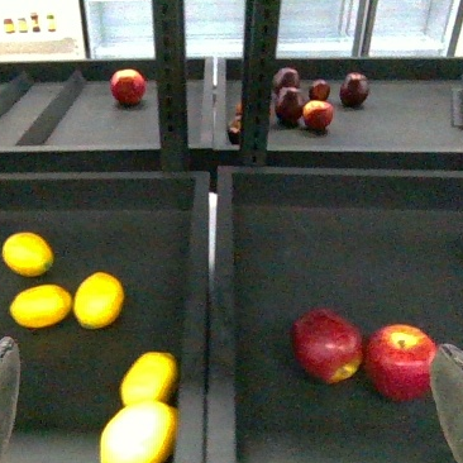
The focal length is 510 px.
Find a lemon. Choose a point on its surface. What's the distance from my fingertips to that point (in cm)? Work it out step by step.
Where the fingertips would meet: pixel (223, 360), depth ≈ 10.0 cm
Lemon: pixel (27, 253), depth ≈ 78.7 cm
Ahead = object depth - fingertip depth = 78.7 - 10.0 = 68.7 cm
Right of the fingertips ≈ -25.3 cm
Down from the fingertips ≈ -1.3 cm
Total distance = √(ahead² + right² + down²) = √(68.7² + (-25.3)² + (-1.3)²) = 73.2 cm
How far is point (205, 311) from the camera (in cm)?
63.1
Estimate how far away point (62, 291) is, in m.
0.73
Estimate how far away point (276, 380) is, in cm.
61.7
